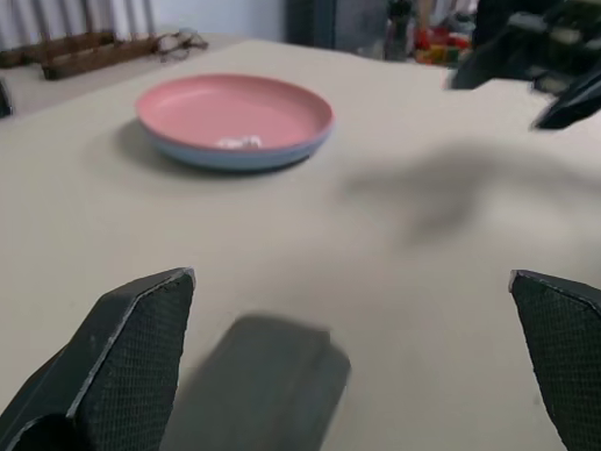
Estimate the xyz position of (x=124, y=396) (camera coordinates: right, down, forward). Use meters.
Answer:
(-0.026, 0.026, 0.067)

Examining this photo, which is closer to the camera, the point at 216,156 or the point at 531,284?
the point at 531,284

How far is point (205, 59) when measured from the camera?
2.393 feet

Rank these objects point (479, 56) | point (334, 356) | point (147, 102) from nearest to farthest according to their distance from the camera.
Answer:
point (334, 356) → point (479, 56) → point (147, 102)

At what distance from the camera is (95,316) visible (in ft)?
0.238

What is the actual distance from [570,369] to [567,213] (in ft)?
1.093

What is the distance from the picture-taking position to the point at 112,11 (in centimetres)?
76.7

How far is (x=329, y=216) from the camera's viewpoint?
0.344 meters

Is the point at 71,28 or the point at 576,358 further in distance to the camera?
the point at 71,28

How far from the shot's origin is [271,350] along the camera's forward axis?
0.746 feet

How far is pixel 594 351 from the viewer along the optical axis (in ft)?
0.231

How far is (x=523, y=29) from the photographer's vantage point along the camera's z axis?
1.043 feet

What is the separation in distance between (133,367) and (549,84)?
13.90 inches

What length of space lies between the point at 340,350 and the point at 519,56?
251 mm

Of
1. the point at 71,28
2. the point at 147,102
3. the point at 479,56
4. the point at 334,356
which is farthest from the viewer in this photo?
the point at 71,28

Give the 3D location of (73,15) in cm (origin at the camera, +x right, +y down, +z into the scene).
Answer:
(-35.5, -32.9, 72.1)

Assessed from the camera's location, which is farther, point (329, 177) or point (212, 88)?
point (212, 88)

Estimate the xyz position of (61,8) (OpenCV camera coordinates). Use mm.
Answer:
(-362, -328, 696)

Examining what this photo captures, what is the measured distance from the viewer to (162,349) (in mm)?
83

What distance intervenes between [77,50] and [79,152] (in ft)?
1.199

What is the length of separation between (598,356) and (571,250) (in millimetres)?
289

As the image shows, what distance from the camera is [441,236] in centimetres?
32.7

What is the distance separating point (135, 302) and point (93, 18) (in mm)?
821
